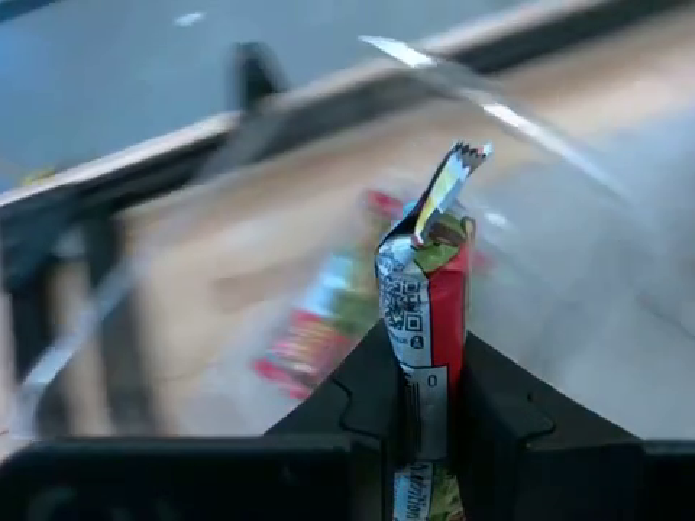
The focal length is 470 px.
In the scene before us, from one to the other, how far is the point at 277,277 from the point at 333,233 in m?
0.05

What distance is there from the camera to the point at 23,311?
316 millimetres

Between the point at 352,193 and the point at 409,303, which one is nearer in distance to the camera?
the point at 409,303

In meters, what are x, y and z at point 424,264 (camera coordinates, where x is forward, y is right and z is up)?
(0.073, 0.012, -0.001)

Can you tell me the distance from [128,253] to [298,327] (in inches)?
5.51

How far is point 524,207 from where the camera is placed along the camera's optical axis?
287mm

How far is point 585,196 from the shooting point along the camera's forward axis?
282 millimetres

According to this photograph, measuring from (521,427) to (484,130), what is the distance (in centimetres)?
27.5

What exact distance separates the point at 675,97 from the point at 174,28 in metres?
1.63

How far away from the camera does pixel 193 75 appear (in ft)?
4.96

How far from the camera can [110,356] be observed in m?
0.30

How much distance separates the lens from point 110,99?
60.93 inches

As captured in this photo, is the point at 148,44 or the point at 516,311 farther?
the point at 148,44

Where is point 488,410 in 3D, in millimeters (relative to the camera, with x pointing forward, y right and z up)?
(69, 21, -23)

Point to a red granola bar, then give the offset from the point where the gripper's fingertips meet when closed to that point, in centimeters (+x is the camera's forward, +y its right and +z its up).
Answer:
[426, 313], offset (-3.5, -0.6, 1.2)

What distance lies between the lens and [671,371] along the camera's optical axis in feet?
0.81

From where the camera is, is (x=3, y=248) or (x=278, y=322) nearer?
(x=278, y=322)

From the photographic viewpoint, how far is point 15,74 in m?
1.65
